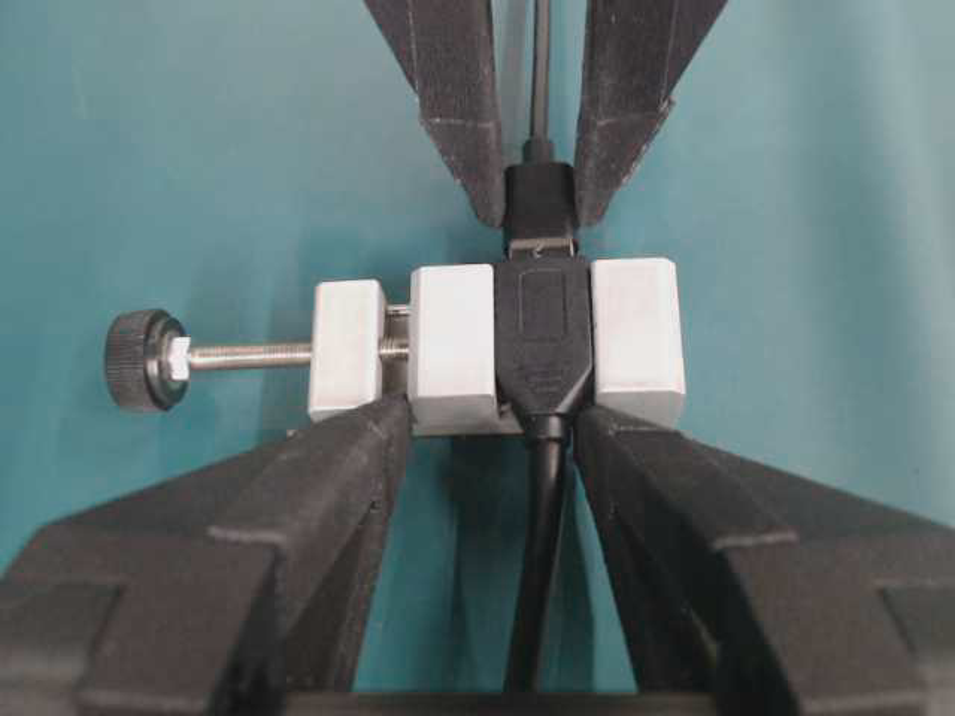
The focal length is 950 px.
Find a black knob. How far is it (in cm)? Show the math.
Position in the image: (141, 387)
Edges: (142, 311), (148, 411)
Size in the image = √((148 - 142)² + (411 - 311)²) = 100 px
True size ≈ 1.8 cm
Distance = focal length × true size / size in the image = 950 × 1.8 / 100 = 17.1 cm
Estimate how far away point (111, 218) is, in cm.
21.0
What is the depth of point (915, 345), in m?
0.184
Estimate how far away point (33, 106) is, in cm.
22.4
